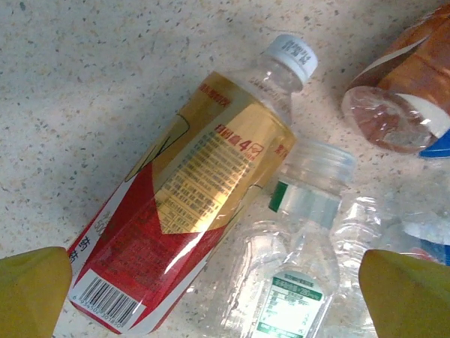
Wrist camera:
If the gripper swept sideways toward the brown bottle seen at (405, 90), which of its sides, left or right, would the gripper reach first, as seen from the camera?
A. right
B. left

B

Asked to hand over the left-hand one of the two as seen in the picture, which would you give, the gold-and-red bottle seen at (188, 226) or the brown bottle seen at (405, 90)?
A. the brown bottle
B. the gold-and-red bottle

B

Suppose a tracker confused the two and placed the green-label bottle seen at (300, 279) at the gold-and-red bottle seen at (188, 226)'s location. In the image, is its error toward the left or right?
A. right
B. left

B

